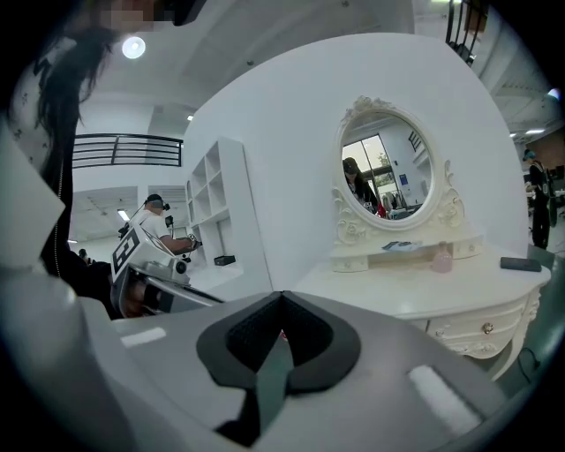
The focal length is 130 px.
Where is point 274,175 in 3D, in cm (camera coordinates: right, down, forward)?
(-6.5, -36.9, 95.2)

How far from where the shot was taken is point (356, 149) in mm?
614

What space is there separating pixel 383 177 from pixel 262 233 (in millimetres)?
934

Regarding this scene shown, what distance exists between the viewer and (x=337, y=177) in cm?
64.9

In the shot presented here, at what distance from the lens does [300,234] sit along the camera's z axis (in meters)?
0.887

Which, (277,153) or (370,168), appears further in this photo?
(277,153)

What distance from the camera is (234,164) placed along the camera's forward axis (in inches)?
40.54

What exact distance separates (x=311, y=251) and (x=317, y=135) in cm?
72.6

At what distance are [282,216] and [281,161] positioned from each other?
0.401 meters

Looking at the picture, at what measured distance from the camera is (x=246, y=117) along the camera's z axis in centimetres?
105.4

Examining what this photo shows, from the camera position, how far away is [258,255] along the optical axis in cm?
106.8

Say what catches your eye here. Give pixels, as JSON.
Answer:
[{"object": "pink bottle", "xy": [440, 257]}, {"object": "oval mirror", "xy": [386, 172]}]

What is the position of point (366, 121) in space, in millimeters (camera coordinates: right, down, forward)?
(441, -552, 535)

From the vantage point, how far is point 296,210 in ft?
2.901

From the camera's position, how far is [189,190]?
1.475 meters

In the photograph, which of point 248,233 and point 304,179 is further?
point 248,233

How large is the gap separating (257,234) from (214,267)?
2.238ft
